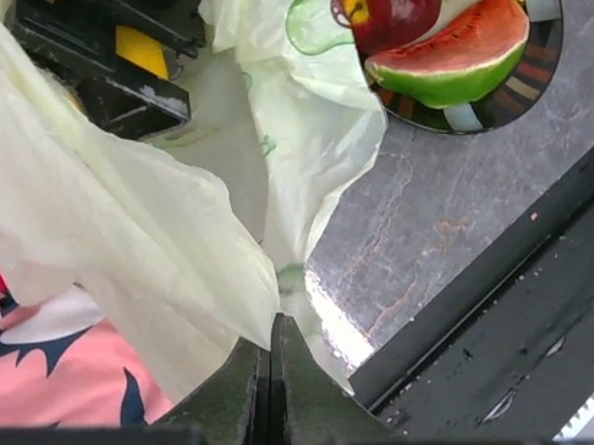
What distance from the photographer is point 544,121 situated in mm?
500

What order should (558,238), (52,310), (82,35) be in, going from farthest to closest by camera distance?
(558,238), (52,310), (82,35)

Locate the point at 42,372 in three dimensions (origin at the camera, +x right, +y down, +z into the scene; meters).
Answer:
(-0.151, 0.089, 0.324)

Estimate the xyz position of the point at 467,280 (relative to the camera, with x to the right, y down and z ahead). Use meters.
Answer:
(0.137, 0.047, 0.458)

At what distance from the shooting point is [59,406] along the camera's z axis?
0.320 metres

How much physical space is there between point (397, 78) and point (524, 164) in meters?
0.147

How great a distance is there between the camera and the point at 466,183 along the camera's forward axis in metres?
0.469

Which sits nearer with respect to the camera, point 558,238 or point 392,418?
point 392,418

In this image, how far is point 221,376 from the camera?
0.326 feet

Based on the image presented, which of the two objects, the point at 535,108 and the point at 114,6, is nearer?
the point at 114,6

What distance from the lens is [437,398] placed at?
16.83 inches

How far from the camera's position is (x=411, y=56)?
429 millimetres

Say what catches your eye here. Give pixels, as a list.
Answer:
- plastic bag [98,210]

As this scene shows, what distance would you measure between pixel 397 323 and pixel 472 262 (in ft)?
0.276

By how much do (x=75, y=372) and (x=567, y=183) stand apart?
42.8 centimetres

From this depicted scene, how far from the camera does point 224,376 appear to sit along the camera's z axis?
9.9cm

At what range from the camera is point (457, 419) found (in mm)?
427

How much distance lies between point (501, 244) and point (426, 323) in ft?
0.320
